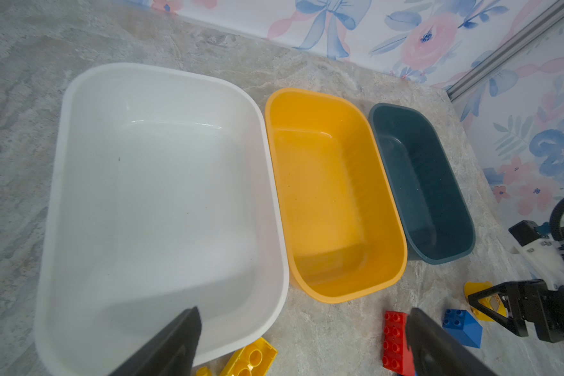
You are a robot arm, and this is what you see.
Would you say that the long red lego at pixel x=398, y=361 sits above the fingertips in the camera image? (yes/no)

No

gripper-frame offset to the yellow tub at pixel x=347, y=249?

Right 6.6 centimeters; down 11.5 centimeters; forward 18.2 centimeters

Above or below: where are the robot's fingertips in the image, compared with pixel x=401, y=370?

Above

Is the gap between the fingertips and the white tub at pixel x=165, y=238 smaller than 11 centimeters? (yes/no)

No

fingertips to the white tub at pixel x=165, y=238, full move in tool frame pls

Left 13.9 centimeters; down 4.8 centimeters; forward 12.0 centimeters

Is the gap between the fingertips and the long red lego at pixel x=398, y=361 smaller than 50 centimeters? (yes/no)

Yes

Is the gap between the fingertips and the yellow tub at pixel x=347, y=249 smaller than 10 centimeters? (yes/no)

No

